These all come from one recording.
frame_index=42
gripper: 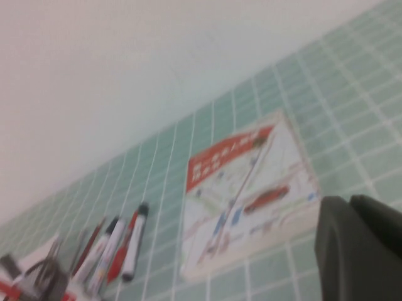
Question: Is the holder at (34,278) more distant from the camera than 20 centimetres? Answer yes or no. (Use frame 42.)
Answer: yes

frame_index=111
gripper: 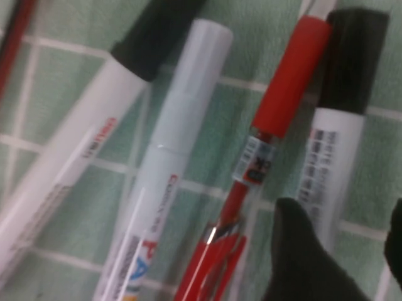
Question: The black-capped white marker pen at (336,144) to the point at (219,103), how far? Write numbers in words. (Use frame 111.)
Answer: five centimetres

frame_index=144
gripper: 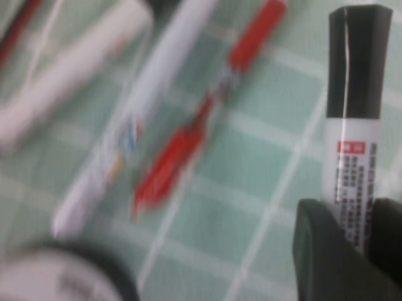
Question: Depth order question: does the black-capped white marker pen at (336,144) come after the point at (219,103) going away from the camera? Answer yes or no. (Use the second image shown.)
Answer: no

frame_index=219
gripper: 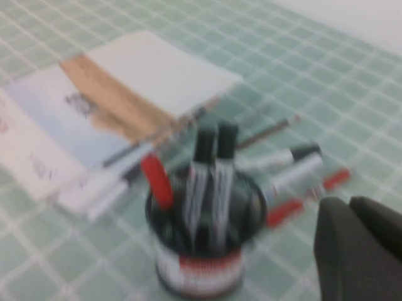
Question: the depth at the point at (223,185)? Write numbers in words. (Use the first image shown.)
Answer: forty-nine centimetres

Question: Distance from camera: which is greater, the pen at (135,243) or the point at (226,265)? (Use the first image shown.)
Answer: the pen at (135,243)

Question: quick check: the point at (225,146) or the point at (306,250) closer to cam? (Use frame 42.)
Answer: the point at (306,250)

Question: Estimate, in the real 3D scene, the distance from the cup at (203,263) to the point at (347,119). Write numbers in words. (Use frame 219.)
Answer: thirty-three centimetres

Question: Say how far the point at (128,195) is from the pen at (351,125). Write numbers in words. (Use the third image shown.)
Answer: thirteen centimetres

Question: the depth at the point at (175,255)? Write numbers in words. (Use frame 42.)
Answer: forty-eight centimetres

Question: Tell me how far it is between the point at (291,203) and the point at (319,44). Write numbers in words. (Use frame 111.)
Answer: six centimetres

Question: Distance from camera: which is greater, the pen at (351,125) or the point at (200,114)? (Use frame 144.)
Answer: the point at (200,114)

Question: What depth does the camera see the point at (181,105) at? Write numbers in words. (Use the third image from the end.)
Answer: fourteen centimetres

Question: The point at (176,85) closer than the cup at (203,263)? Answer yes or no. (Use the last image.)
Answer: no

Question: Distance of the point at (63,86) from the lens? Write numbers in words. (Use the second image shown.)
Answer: sixteen centimetres

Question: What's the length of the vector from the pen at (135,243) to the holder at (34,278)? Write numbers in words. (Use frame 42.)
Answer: fifteen centimetres

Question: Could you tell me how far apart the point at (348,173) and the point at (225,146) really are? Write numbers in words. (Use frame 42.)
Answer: twenty-one centimetres

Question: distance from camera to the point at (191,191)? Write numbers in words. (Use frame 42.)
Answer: fifty-three centimetres

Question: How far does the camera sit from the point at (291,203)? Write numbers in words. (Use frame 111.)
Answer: eleven centimetres

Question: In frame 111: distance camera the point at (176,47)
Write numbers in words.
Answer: fifteen centimetres

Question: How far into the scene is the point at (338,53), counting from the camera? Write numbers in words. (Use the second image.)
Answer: thirteen centimetres

